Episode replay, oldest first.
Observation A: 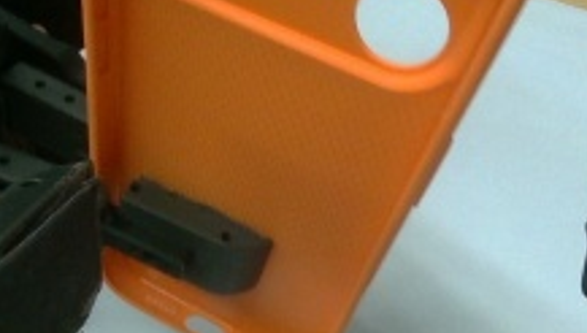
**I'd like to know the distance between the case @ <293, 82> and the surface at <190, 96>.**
The vector from the case @ <293, 82> to the surface at <190, 96> has a length of 2.3cm.

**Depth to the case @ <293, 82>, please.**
The case @ <293, 82> sits 12.6cm from the camera.

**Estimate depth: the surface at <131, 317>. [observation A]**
As far as I can tell, the surface at <131, 317> is 30.1cm from the camera.

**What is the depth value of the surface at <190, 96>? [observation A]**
The camera's distance to the surface at <190, 96> comes out to 12.9cm.

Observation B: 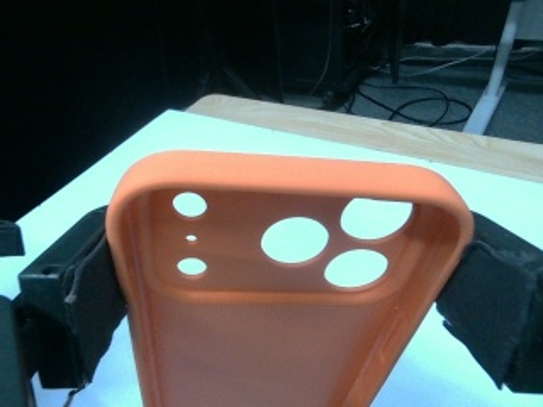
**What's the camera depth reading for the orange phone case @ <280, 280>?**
The distance from the camera to the orange phone case @ <280, 280> is 9.0cm.

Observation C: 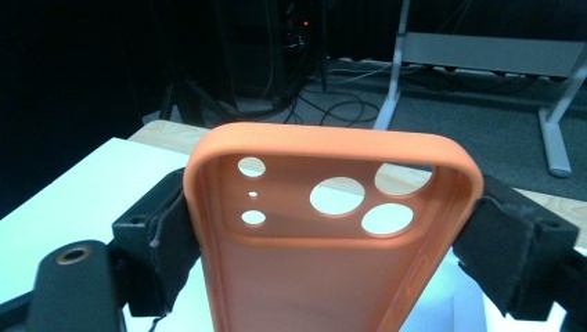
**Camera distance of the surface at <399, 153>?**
The surface at <399, 153> lies at roughly 6.7cm from the camera.

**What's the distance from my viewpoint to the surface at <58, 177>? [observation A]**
The depth of the surface at <58, 177> is 8.0cm.

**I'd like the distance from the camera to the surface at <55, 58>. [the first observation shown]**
In camera coordinates, the surface at <55, 58> has a depth of 18.5cm.

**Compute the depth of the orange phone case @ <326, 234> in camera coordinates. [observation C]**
From where the picture was taken, the orange phone case @ <326, 234> is about 9.1cm away.

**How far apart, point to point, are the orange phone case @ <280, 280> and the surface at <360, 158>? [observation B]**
The segment joining the orange phone case @ <280, 280> and the surface at <360, 158> has a length of 36.1cm.

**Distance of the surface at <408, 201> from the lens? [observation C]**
From the lens, the surface at <408, 201> is about 8.8cm away.

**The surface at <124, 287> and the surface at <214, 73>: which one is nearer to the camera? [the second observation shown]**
Of the two, the surface at <124, 287> and the surface at <214, 73>, the one nearest the camera is the surface at <124, 287>.

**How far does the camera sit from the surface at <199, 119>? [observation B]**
The distance between the lens and the surface at <199, 119> is 54.5cm.

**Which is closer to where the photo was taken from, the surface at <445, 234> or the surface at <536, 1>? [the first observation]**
Of the surface at <445, 234> and the surface at <536, 1>, the camera is closer to the surface at <445, 234>.

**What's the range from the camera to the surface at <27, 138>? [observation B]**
The surface at <27, 138> has a depth from the camera of 94.5cm.

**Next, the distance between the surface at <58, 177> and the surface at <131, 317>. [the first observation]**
The Euclidean distance from the surface at <58, 177> to the surface at <131, 317> measures 23.9cm.

